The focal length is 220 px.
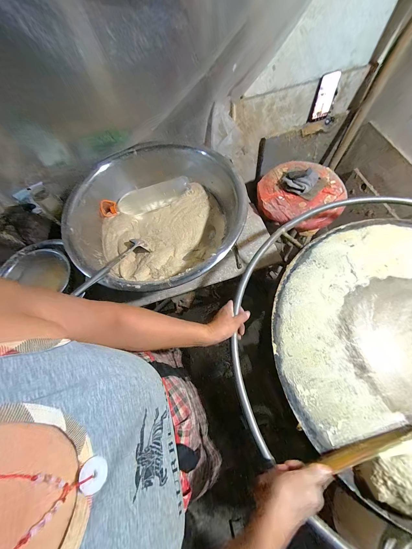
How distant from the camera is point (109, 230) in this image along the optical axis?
85.7cm

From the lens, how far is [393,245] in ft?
1.854

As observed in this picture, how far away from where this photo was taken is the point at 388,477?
358 mm

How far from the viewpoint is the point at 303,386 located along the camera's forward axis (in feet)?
1.490

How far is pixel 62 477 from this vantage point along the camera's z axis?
0.173 meters

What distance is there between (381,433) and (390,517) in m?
0.120

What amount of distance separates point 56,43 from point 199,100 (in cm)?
39.9

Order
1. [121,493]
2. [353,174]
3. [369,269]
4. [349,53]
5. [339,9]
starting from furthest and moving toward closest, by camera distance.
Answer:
[353,174] → [349,53] → [339,9] → [369,269] → [121,493]

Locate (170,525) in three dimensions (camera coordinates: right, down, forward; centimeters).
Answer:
(-3.4, 24.0, 21.0)

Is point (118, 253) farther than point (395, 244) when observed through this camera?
Yes

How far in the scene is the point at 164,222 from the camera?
2.838 ft

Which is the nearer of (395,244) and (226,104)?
(395,244)

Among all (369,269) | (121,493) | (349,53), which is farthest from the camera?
(349,53)

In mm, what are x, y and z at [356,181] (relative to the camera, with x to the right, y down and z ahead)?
(734, -456, 1072)

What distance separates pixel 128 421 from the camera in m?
0.227

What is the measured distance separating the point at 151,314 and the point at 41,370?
0.237 m

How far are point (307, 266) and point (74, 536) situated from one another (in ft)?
1.882

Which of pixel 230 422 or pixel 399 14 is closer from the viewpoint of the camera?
pixel 399 14

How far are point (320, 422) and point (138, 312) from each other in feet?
1.355

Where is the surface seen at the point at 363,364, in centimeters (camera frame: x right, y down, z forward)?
(33.0, 19.0, 46.1)

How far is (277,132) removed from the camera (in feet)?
3.126

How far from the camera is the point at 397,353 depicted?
1.527ft

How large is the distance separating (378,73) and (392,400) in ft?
3.691
